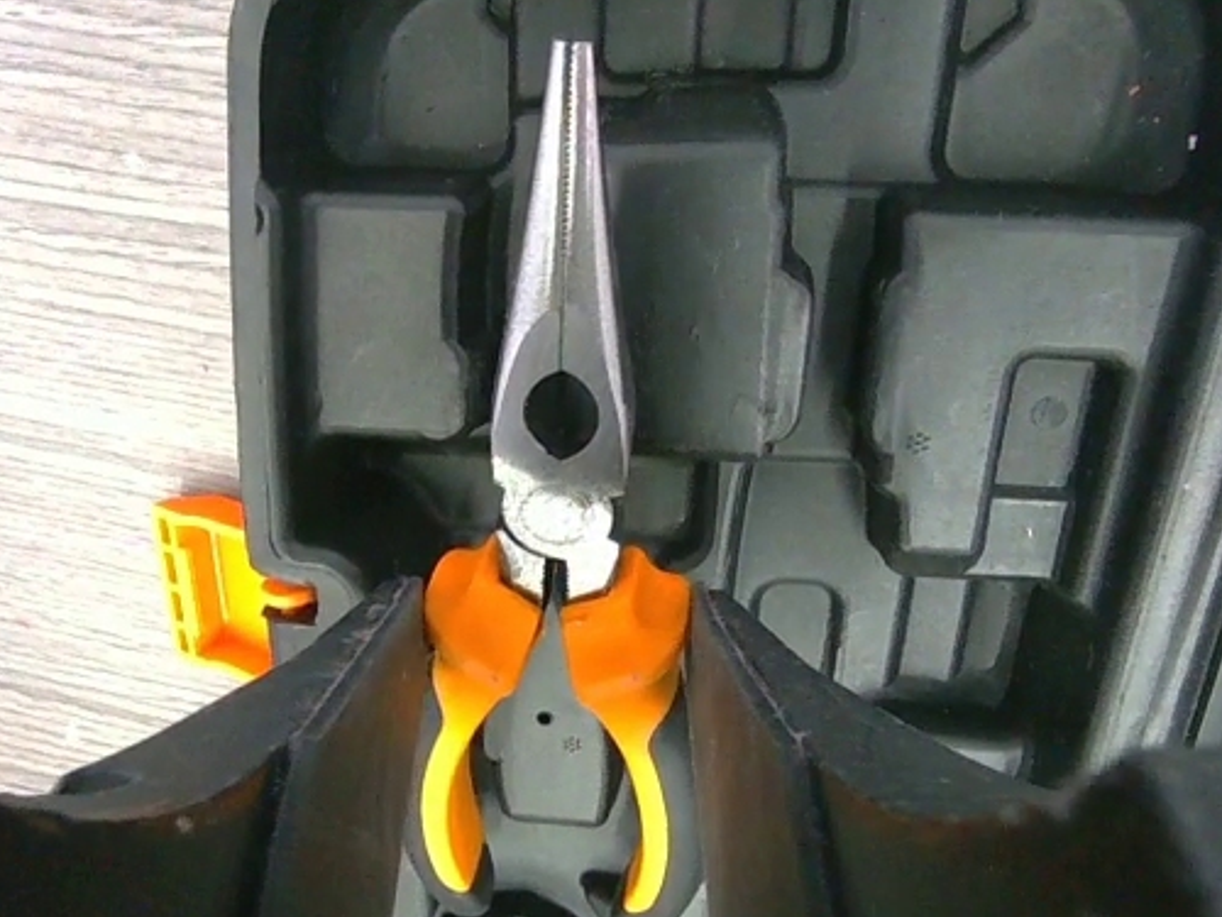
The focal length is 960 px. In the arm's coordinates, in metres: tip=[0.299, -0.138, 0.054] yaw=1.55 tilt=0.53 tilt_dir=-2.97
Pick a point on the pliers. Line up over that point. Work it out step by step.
Pliers: at (553, 551)
Spot straight below the gripper: (548, 605)
Gap right in the image ≈ 0.001 m
Gap up in the image ≈ 0.012 m
Image right, in the arm's axes = (cos(yaw), sin(yaw)) = (cos(1.55), sin(1.55)) = (0.021, 1.000)
Image up, in the arm's axes = (-sin(yaw), cos(yaw)) = (-1.000, 0.021)
Move = gap right × image right + gap up × image up = 0.001 × (0.021, 1.000) + 0.012 × (-1.000, 0.021) = (-0.012, 0.001) m
New position = tip + move = (0.299, -0.138) + (-0.012, 0.001) = (0.287, -0.137) m
Distance to move = √((-0.012)² + 0.001²) = 0.012 m
Lined up before moving (within 0.02 m)? 0.012 < 0.02, so yes
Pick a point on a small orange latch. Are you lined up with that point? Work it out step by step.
Small orange latch: at (223, 600)
Spot straight below the gripper: (548, 605)
Gap right in the image ≈ -0.075 m
Gap up in the image ≈ -0.025 m
Image right, in the arm's axes = (cos(yaw), sin(yaw)) = (cos(1.55), sin(1.55)) = (0.021, 1.000)
Image up, in the arm's axes = (-sin(yaw), cos(yaw)) = (-1.000, 0.021)
Move = gap right × image right + gap up × image up = -0.075 × (0.021, 1.000) + (-0.025) × (-1.000, 0.021) = (0.023, -0.076) m
New position = tip + move = (0.299, -0.138) + (0.023, -0.076) = (0.322, -0.214) m
Distance to move = √(0.023² + (-0.076)²) = 0.079 m
Lined up (within 0.02 m)? 0.079 ≥ 0.02, so no
